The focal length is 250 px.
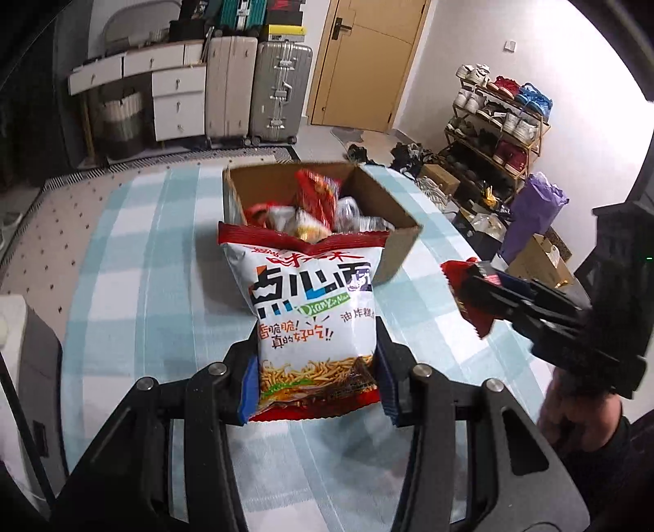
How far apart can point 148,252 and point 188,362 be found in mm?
209

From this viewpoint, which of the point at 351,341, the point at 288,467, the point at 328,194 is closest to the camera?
the point at 351,341

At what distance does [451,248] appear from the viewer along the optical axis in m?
0.537

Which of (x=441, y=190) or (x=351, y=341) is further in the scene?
(x=441, y=190)

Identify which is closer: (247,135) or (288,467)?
(288,467)

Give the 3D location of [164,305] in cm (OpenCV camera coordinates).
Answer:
(-22.0, 6.4, 29.8)

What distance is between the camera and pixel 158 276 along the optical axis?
1.068ft

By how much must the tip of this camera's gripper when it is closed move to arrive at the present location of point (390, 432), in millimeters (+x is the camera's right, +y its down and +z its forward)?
(83, 174, 115)

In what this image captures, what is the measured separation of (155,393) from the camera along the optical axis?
0.199ft

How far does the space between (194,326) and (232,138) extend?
2.024 metres

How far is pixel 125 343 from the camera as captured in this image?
0.244 m

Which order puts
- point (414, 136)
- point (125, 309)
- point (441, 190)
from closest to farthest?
point (125, 309), point (441, 190), point (414, 136)

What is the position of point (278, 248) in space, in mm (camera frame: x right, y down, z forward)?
(-20, -5, 115)

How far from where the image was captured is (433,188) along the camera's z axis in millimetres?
1737

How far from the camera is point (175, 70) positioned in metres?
1.222

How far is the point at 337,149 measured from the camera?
2.191m

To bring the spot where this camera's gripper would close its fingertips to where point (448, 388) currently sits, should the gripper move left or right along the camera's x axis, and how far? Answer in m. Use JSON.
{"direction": "right", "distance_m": 0.040}

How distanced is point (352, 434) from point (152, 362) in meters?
0.255

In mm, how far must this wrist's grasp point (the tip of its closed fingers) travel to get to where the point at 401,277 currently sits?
342

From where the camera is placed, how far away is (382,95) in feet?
8.285

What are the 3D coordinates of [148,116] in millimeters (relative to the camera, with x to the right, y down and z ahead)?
(-1449, -1195, 1470)

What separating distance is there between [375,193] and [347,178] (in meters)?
0.062

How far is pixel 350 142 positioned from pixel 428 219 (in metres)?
2.085

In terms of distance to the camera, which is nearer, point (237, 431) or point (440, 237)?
point (237, 431)

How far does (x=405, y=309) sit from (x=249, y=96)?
1991mm

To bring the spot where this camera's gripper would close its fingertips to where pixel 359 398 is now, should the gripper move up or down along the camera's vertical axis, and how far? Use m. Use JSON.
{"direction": "down", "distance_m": 0.027}

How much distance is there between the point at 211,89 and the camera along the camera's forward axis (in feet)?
4.841
